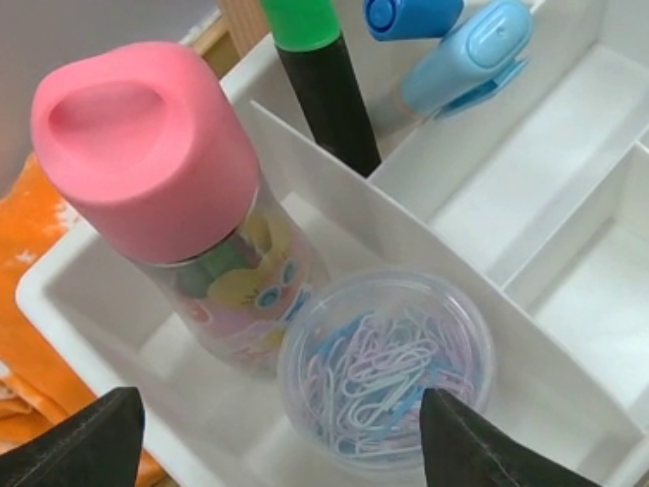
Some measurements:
[request] Which way does the pink-capped jar travel if it's shoved outward, away from the photo's middle, right or left?
[reply] left
[request] Is the pink-capped jar closer to the image's right edge than to its left edge?
[reply] no
